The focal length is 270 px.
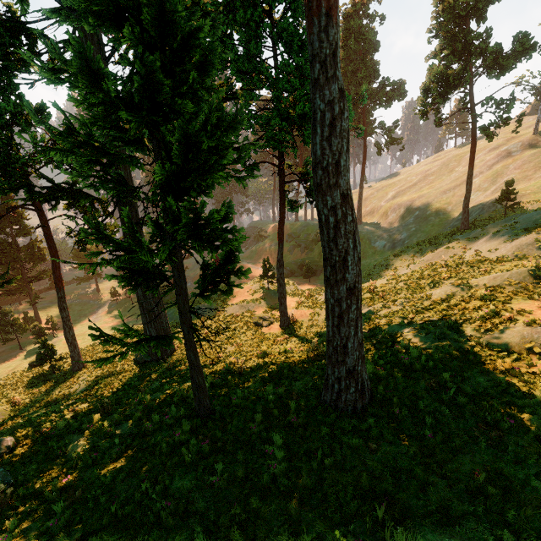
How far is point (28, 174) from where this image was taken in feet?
65.1

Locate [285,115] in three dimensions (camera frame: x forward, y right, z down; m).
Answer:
(13.84, 0.76, -7.94)

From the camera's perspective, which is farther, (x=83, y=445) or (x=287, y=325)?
(x=287, y=325)

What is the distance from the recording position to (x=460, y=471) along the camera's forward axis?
4898 millimetres

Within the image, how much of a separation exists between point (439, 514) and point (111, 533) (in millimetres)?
5905

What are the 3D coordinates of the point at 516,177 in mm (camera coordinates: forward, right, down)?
(35000, 31883, -11977)

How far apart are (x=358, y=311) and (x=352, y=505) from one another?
3.68 metres

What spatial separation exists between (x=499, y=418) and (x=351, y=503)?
148 inches

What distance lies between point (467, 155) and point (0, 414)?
72950mm

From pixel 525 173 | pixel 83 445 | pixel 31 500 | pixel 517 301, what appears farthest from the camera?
pixel 525 173

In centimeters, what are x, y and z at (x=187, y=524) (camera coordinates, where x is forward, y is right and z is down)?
(503, -155, 472)

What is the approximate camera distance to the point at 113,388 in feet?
51.7

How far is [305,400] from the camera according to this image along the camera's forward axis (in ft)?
25.9

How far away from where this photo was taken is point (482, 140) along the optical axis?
58.2 meters

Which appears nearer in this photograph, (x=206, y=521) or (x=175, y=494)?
(x=206, y=521)

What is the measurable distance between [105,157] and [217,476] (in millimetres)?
7389

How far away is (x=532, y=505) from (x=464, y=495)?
2.82 ft

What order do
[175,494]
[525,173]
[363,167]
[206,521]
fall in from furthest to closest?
[363,167], [525,173], [175,494], [206,521]

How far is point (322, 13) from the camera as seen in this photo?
18.0 feet

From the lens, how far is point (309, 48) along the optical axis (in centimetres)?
578

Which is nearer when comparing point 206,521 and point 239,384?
point 206,521

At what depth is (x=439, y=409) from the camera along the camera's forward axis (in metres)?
6.42

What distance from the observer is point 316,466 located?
18.0ft
